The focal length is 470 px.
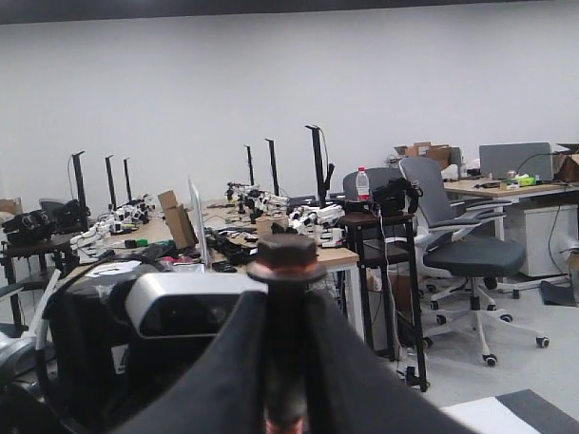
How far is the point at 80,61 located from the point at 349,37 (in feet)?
7.83

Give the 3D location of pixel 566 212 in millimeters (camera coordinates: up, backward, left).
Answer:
(36, -3369, -1968)

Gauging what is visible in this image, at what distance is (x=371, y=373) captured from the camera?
0.08m

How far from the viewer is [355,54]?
4.28 metres

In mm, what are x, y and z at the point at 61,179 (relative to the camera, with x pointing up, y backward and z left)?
(324, -4054, 1988)

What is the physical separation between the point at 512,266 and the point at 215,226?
64.65 inches

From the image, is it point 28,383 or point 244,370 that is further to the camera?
point 28,383

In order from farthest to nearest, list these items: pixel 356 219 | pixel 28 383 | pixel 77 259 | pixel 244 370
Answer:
1. pixel 77 259
2. pixel 356 219
3. pixel 28 383
4. pixel 244 370

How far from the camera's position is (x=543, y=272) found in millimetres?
3431

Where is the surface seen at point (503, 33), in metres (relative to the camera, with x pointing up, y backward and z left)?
(1.746, -4.422, -2.033)

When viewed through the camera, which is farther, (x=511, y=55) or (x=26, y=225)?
(x=511, y=55)

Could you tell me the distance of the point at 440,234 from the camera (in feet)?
8.21

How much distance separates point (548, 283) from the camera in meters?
3.34

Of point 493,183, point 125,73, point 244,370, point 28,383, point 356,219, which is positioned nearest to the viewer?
point 244,370

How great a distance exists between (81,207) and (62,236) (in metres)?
0.19

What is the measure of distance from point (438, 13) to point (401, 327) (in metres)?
3.14

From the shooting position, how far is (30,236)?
2.39 meters

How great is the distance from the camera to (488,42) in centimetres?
442.0

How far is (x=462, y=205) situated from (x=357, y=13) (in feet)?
6.87

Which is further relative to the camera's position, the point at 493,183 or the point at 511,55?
the point at 511,55

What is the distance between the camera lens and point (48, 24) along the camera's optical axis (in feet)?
12.78

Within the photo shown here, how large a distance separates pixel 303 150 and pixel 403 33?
143.2 cm

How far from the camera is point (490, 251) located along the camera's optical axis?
262.1 cm
